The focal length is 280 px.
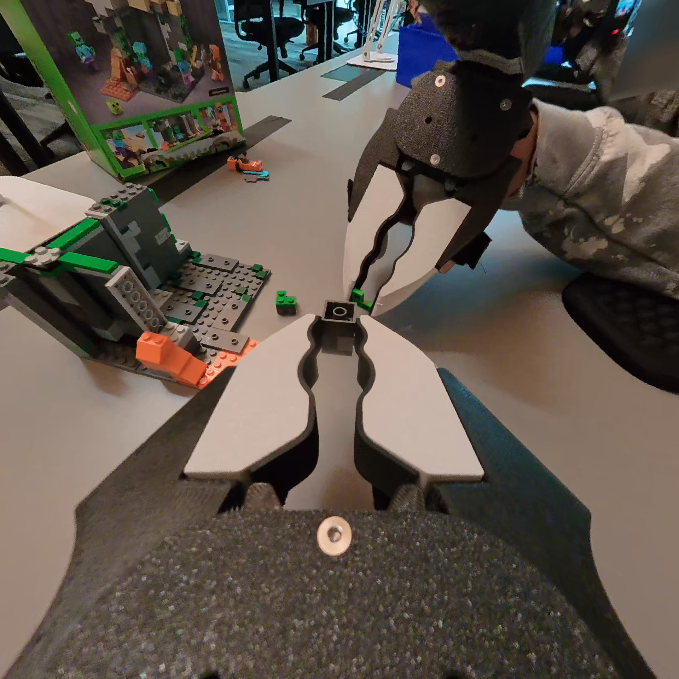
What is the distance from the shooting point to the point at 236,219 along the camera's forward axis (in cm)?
32.3

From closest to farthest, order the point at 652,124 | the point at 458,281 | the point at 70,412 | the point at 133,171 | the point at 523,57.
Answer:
1. the point at 523,57
2. the point at 70,412
3. the point at 458,281
4. the point at 133,171
5. the point at 652,124

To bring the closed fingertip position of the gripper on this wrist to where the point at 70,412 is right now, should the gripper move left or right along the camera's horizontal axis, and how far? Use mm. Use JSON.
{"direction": "left", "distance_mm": 173}

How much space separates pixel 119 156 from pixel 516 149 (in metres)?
0.415

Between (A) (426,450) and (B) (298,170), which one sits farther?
(B) (298,170)

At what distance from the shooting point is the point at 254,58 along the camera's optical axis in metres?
3.381

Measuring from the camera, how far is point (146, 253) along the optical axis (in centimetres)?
22.6

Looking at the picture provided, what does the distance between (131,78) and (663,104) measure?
903 millimetres

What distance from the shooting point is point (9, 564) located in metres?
0.139

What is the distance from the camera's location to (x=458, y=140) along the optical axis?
0.547 ft

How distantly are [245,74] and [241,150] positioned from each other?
3759 millimetres

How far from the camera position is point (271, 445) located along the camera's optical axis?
0.068 m

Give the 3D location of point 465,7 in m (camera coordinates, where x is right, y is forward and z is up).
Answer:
(0.045, 0.101, 0.118)

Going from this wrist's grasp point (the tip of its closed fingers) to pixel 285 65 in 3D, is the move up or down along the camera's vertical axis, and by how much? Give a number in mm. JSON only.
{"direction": "up", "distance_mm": 2814}

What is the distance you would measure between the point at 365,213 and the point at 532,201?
15.2 centimetres

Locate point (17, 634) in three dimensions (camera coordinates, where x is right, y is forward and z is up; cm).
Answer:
(-14.1, 12.5, -13.0)

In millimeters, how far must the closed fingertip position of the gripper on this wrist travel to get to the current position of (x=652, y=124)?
858

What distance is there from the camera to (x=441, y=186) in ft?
0.626

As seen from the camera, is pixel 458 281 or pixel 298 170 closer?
pixel 458 281

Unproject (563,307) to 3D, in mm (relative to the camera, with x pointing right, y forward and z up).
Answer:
(208, 264, 29)

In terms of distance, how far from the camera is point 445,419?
7.6 centimetres

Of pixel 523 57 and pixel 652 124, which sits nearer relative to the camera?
pixel 523 57

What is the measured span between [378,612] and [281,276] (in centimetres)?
25.8

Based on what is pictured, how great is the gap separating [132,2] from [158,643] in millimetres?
490

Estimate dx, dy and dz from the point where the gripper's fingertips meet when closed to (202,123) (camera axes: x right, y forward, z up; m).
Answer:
(-0.184, 0.240, 0.282)

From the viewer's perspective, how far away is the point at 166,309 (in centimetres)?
23.0

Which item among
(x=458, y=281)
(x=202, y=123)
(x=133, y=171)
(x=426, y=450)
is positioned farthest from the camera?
(x=202, y=123)
